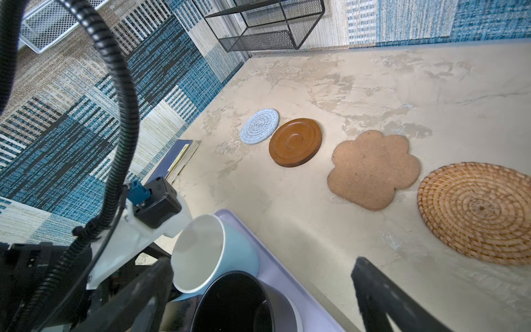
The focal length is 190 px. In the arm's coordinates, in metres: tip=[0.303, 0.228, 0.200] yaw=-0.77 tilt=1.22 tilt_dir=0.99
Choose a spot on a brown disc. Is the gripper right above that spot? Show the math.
Brown disc: pixel (296, 141)
Where the gripper would land: (332, 306)
Gap right in the picture ≈ -0.007 m
Gap up in the picture ≈ 0.255 m
Picture right, in the arm's axes = (cos(yaw), sin(yaw)) = (cos(-0.77), sin(-0.77)) = (0.718, -0.696)
Picture up, in the arm's axes = (-sin(yaw), cos(yaw)) = (0.696, 0.718)
Move = gap right × picture right + gap up × picture up = -0.007 × (0.718, -0.696) + 0.255 × (0.696, 0.718) = (0.172, 0.188) m
Goal = tip + move = (0.303, 0.228) + (0.172, 0.188) = (0.475, 0.416) m
Length of the move = √(0.172² + 0.188²) = 0.255 m
Lined up (within 0.02 m)? 0.255 ≥ 0.02, so no
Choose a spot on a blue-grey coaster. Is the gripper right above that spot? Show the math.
Blue-grey coaster: pixel (259, 128)
Where the gripper would land: (332, 306)
Gap right in the picture ≈ -0.092 m
Gap up in the picture ≈ 0.337 m
Picture right, in the arm's axes = (cos(yaw), sin(yaw)) = (cos(-0.77), sin(-0.77)) = (0.718, -0.696)
Picture up, in the arm's axes = (-sin(yaw), cos(yaw)) = (0.696, 0.718)
Move = gap right × picture right + gap up × picture up = -0.092 × (0.718, -0.696) + 0.337 × (0.696, 0.718) = (0.168, 0.306) m
Goal = tip + move = (0.303, 0.228) + (0.168, 0.306) = (0.471, 0.534) m
Length of the move = √(0.168² + 0.306²) = 0.349 m
Lined up (within 0.02 m)? 0.349 ≥ 0.02, so no
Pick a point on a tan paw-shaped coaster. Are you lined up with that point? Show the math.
Tan paw-shaped coaster: pixel (375, 168)
Where the gripper would land: (332, 306)
Gap right in the picture ≈ 0.100 m
Gap up in the picture ≈ 0.150 m
Picture right, in the arm's axes = (cos(yaw), sin(yaw)) = (cos(-0.77), sin(-0.77)) = (0.718, -0.696)
Picture up, in the arm's axes = (-sin(yaw), cos(yaw)) = (0.696, 0.718)
Move = gap right × picture right + gap up × picture up = 0.100 × (0.718, -0.696) + 0.150 × (0.696, 0.718) = (0.176, 0.038) m
Goal = tip + move = (0.303, 0.228) + (0.176, 0.038) = (0.479, 0.266) m
Length of the move = √(0.176² + 0.038²) = 0.180 m
Lined up (within 0.02 m)? 0.180 ≥ 0.02, so no
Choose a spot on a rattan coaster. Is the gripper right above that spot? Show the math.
Rattan coaster: pixel (473, 197)
Where the gripper would land: (332, 306)
Gap right in the picture ≈ 0.177 m
Gap up in the picture ≈ 0.085 m
Picture right, in the arm's axes = (cos(yaw), sin(yaw)) = (cos(-0.77), sin(-0.77)) = (0.718, -0.696)
Picture up, in the arm's axes = (-sin(yaw), cos(yaw)) = (0.696, 0.718)
Move = gap right × picture right + gap up × picture up = 0.177 × (0.718, -0.696) + 0.085 × (0.696, 0.718) = (0.186, -0.062) m
Goal = tip + move = (0.303, 0.228) + (0.186, -0.062) = (0.489, 0.166) m
Length of the move = √(0.186² + (-0.062)²) = 0.196 m
Lined up (within 0.02 m)? 0.196 ≥ 0.02, so no
